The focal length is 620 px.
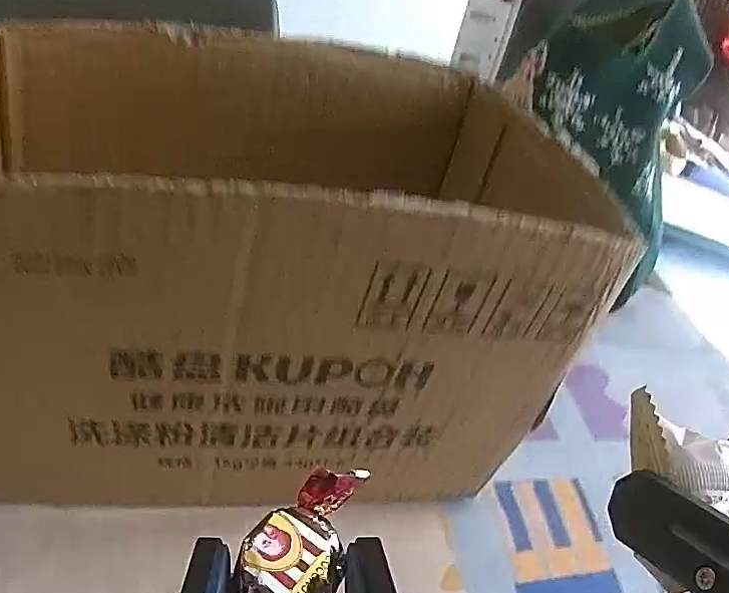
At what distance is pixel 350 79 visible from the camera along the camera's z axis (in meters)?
0.280

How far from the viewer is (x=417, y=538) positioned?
0.835 feet

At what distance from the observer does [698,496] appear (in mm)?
132

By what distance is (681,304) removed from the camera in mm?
503

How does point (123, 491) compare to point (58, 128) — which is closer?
point (123, 491)

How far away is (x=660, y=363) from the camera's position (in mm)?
419

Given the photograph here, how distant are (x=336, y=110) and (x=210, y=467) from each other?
0.572ft

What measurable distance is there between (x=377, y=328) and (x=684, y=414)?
30.2 cm

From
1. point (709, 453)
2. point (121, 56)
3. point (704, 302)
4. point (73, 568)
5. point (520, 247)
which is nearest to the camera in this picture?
point (709, 453)

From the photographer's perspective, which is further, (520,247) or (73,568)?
(73,568)

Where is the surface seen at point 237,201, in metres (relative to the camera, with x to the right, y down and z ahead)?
(-0.030, -0.023, 0.146)

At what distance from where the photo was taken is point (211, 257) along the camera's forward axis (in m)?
0.155

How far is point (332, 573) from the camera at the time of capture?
106mm

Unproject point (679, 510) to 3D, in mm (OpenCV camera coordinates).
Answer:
(74, 45, 123)

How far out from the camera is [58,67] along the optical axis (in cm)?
23.9

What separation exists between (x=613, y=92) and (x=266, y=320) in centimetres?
31.0

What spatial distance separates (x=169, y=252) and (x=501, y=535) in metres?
0.204

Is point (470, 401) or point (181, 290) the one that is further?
point (470, 401)

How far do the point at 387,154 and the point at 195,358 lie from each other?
17.3cm

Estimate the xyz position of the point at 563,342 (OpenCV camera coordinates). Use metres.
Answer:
(0.070, 0.014, 0.208)

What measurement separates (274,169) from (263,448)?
0.481ft

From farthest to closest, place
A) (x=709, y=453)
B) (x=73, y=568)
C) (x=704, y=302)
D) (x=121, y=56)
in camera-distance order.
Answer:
(x=704, y=302) → (x=121, y=56) → (x=73, y=568) → (x=709, y=453)

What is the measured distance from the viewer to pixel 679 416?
378mm
